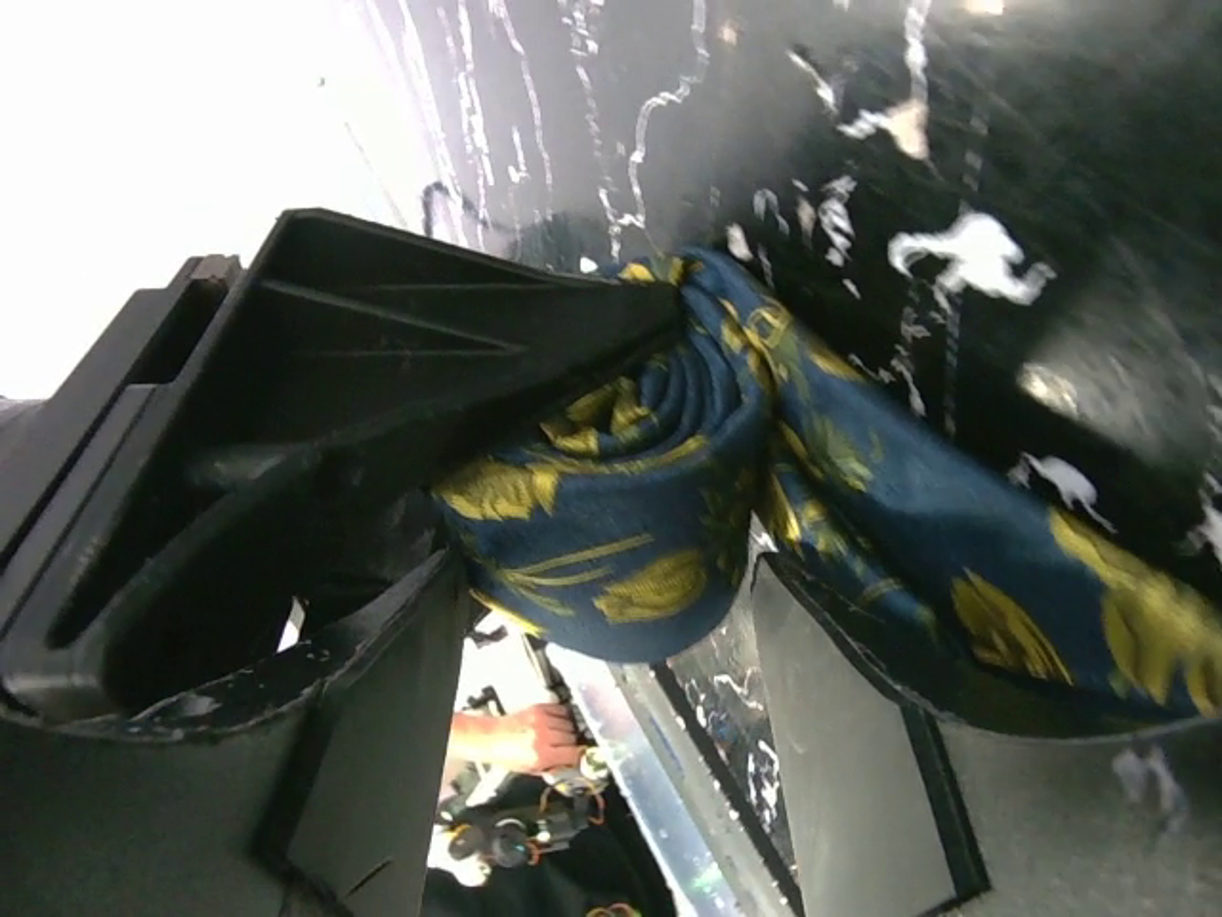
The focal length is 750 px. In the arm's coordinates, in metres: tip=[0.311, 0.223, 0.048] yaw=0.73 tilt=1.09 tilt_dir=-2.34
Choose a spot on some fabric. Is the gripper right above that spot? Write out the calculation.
Fabric: pixel (600, 530)
Where the gripper would land: (785, 481)
Error right in the image ≈ 0.007 m (measured in the arm's xy plane; from this camera angle, the point appears left of the landing spot)
Error up in the image ≈ 0.026 m (measured in the arm's xy plane; from this camera angle, the point appears below the landing spot)
Image right, in the arm's axes = (cos(yaw), sin(yaw)) = (cos(0.73), sin(0.73)) = (0.745, 0.667)
Image up, in the arm's axes = (-sin(yaw), cos(yaw)) = (-0.667, 0.745)
Move = error right * image right + error up * image up = 0.007 * (0.745, 0.667) + 0.026 * (-0.667, 0.745) = (-0.012, 0.024) m
New position = tip + move = (0.311, 0.223) + (-0.012, 0.024) = (0.299, 0.247) m
Distance to move = sqrt((-0.012)^2 + 0.024^2) = 0.027 m
Lined up (within 0.02 m)? 0.027 >= 0.02, so no
